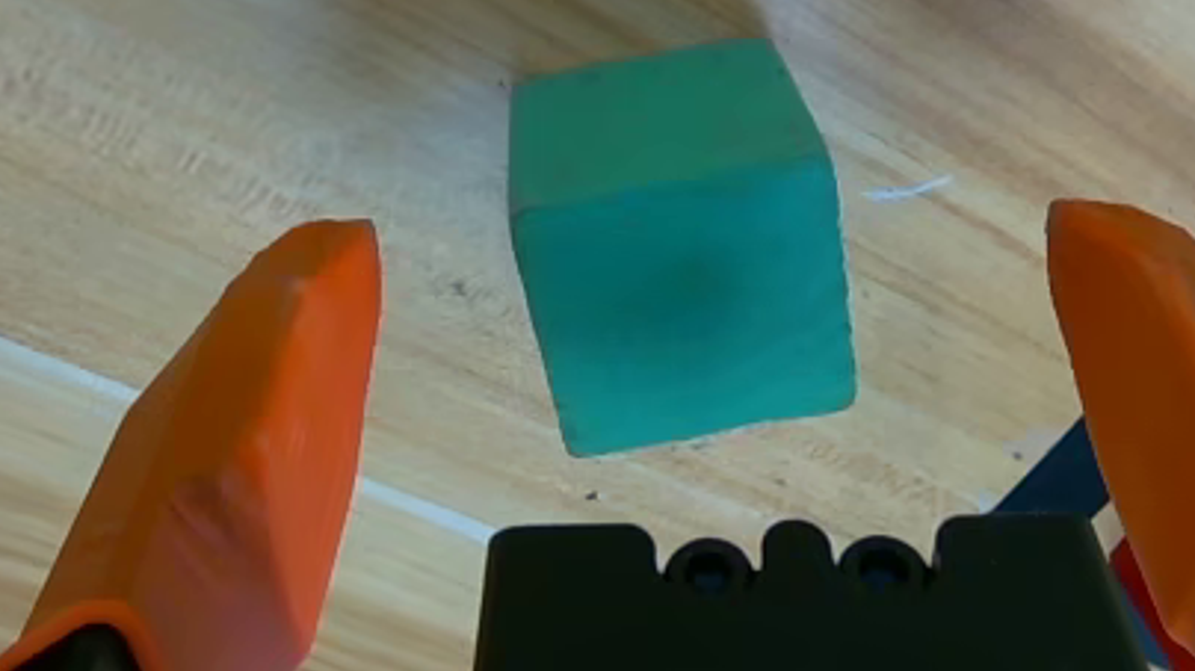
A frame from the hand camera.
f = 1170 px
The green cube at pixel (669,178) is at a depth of 14.2 cm.
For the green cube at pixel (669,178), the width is 4.0 cm.
